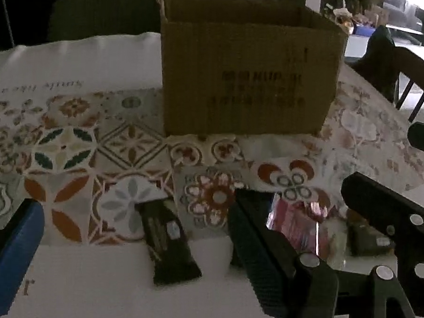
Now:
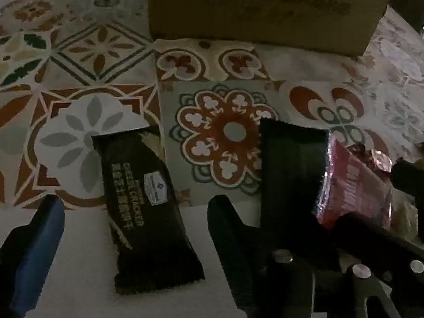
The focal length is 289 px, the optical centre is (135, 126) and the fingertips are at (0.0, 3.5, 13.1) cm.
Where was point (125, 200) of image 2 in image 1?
[156, 237]
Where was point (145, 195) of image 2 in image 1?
[167, 234]
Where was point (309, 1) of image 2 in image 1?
[273, 102]
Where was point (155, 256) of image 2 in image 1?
[174, 265]
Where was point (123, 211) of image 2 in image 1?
[156, 243]
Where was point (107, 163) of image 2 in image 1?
[145, 218]
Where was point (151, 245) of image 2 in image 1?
[172, 260]
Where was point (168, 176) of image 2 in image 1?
[180, 224]
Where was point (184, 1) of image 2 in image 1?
[187, 111]
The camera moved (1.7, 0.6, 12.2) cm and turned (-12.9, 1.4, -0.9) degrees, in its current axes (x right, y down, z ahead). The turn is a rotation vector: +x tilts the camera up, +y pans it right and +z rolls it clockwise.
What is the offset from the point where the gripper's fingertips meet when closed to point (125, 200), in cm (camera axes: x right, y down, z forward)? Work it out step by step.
Match in image 1: (156, 237)
Lens distortion: too large to triangulate
Estimated depth ≈ 13.9 cm
Right of the camera = (x - centre x) × depth / focal length = (125 - 135) × 13.9 / 289 = -0.5 cm
Down from the camera = (y - centre y) × depth / focal length = (200 - 126) × 13.9 / 289 = 3.6 cm
Offset = (right, down, depth) - fingertips = (-0.5, 3.6, 13.9) - (0.0, 3.5, 13.1) = (-0.5, 0.1, 0.8) cm
Would the fingertips close on that exact spot? maybe
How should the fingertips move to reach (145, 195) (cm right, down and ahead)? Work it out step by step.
Match in image 1: (167, 234)
Lens distortion: too large to triangulate
Estimated depth ≈ 14.0 cm
Right of the camera = (x - centre x) × depth / focal length = (145 - 135) × 14.0 / 289 = 0.5 cm
Down from the camera = (y - centre y) × depth / focal length = (195 - 126) × 14.0 / 289 = 3.3 cm
Offset = (right, down, depth) - fingertips = (0.5, 3.3, 14.0) - (0.0, 3.5, 13.1) = (0.5, -0.2, 0.9) cm
Would the fingertips close on that exact spot? maybe
